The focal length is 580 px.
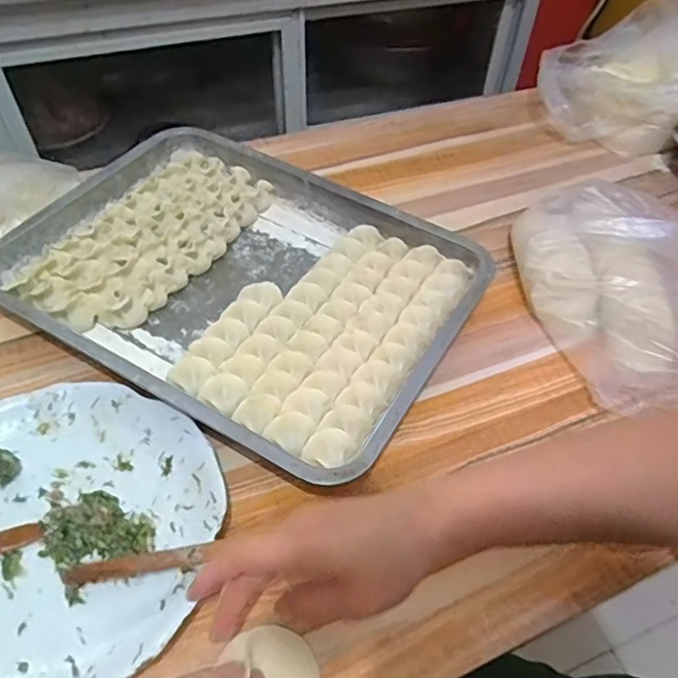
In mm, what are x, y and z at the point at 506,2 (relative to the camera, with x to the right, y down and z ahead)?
(302, -603, 1048)

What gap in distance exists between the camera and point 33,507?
40.0 centimetres

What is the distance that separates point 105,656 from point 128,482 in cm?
11.3

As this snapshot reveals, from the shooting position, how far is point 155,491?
40.8 centimetres

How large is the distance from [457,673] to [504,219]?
1.508 ft

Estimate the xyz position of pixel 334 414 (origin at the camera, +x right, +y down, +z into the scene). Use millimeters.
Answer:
(-3, 56, 431)

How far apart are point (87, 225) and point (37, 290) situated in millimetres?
88

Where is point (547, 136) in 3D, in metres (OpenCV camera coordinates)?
(0.267, -0.259, 0.741)

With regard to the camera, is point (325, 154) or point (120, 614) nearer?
point (120, 614)

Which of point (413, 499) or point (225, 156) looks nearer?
point (413, 499)

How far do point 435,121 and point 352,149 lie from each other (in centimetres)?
14.1

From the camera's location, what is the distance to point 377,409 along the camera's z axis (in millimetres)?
448

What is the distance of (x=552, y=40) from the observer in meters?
1.177

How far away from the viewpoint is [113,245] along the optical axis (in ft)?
1.793

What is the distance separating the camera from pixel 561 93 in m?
0.728

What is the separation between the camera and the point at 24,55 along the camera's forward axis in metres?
0.822

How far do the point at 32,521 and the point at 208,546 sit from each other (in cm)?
12.5

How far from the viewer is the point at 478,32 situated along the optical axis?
3.631 feet

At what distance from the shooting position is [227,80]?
1.101 metres

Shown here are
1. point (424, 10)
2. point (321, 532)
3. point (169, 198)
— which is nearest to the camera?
point (321, 532)

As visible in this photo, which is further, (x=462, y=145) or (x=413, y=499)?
(x=462, y=145)

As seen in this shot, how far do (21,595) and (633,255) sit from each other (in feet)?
1.804

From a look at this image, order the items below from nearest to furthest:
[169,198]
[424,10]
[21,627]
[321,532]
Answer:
[321,532]
[21,627]
[169,198]
[424,10]
